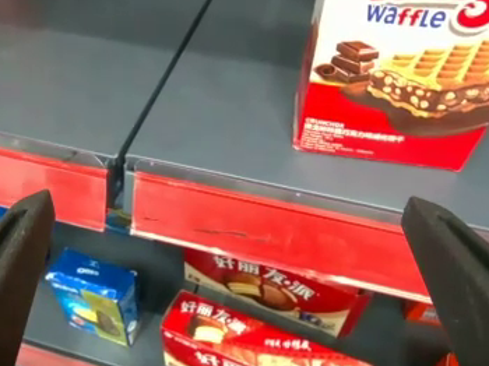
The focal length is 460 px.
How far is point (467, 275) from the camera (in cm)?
9.5
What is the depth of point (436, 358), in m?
0.62
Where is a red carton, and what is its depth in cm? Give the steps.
Position in the image: (323, 306)
Edge pixels: (187, 273), (360, 315)
Size in the image = sqrt((360 - 187)**2 + (315 - 273)**2) = 178 px
Real size ~ 25.0 cm
Depth = focal length * real size / size in the image = 460 * 25.0 / 178 = 64.6 cm
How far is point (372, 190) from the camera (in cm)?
26.7
